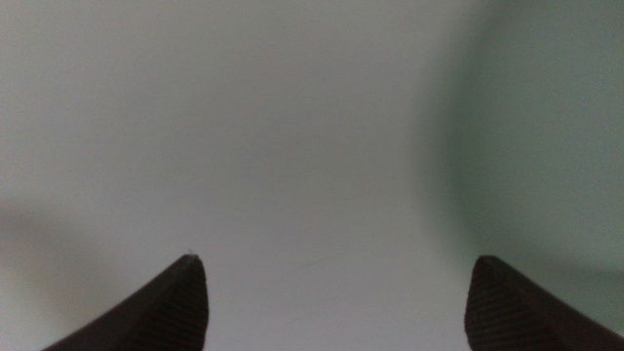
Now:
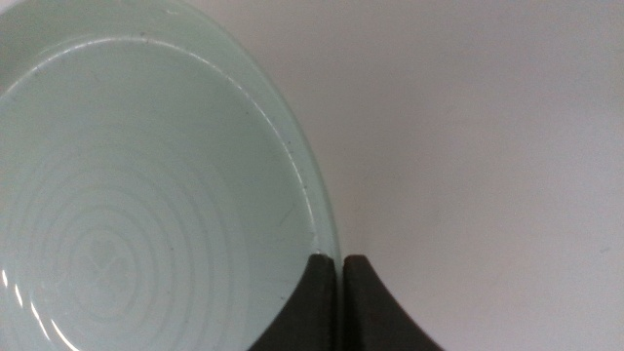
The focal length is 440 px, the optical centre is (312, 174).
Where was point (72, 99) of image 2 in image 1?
out of view
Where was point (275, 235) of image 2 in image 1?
out of view
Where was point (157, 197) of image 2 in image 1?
out of view
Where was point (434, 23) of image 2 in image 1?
[91, 174]
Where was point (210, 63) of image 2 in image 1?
out of view
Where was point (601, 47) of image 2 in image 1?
[223, 159]
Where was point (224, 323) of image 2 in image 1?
out of view
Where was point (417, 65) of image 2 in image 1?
[90, 212]
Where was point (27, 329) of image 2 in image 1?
out of view
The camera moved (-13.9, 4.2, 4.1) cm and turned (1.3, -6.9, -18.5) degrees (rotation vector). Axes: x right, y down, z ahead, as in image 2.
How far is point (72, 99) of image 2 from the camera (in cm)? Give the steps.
Match in image 1: out of view, so can't triangulate
Estimated depth ~ 12.5 cm
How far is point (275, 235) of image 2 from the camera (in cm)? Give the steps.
Match in image 1: out of view, so can't triangulate
Estimated depth ~ 11.7 cm
